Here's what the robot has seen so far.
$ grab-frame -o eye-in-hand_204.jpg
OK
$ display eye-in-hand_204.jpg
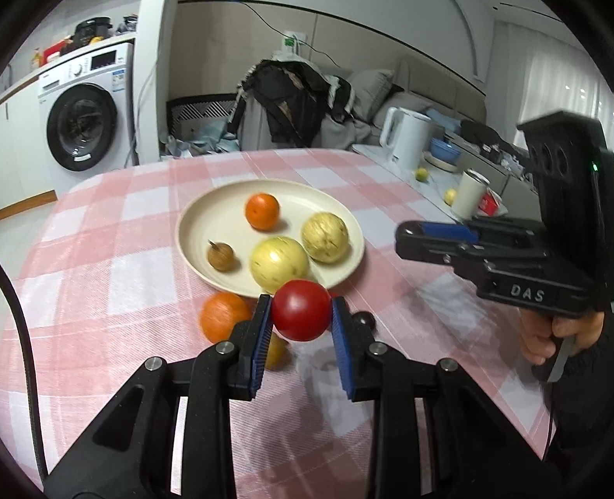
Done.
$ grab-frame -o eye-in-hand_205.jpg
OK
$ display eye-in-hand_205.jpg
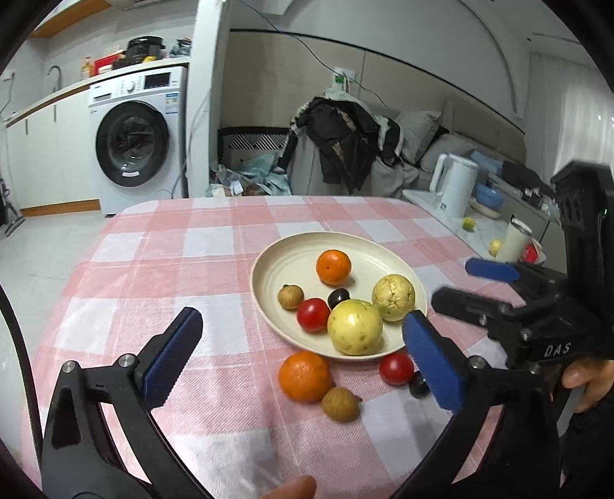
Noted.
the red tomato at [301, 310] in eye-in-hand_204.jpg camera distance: 11 centimetres
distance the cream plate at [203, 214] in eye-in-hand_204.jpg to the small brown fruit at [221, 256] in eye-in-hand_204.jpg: 9 centimetres
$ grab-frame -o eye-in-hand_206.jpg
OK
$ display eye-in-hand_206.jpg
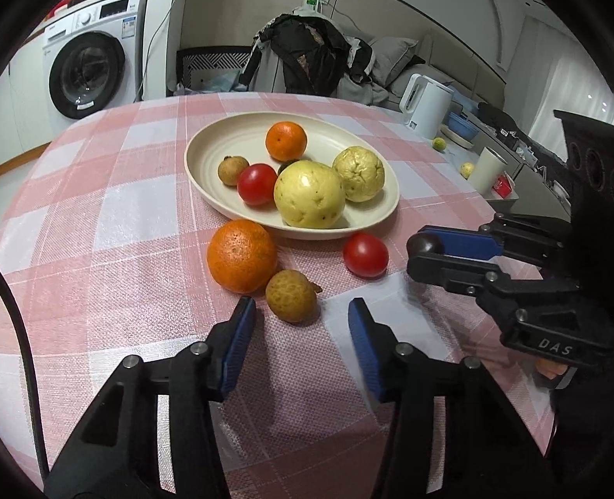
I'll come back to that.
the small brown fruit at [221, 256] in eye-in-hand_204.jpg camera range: 21 centimetres
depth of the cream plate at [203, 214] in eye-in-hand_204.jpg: 27 centimetres
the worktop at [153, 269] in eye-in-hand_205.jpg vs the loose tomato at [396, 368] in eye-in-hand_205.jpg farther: the worktop
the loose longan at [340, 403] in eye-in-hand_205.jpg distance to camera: 15 centimetres
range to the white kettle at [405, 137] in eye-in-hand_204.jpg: 78 centimetres
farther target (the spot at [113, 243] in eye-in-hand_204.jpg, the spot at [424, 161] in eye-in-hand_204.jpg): the spot at [424, 161] in eye-in-hand_204.jpg
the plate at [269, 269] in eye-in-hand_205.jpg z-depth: 28 centimetres
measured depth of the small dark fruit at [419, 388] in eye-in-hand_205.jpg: 17 centimetres
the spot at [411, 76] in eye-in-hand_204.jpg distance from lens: 171 centimetres
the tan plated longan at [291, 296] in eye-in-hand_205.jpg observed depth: 23 centimetres
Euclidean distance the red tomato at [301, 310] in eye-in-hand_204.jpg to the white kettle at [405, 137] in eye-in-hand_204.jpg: 89 centimetres
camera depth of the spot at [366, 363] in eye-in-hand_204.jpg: 8 centimetres
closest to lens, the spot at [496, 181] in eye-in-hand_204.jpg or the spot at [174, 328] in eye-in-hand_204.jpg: the spot at [174, 328] in eye-in-hand_204.jpg
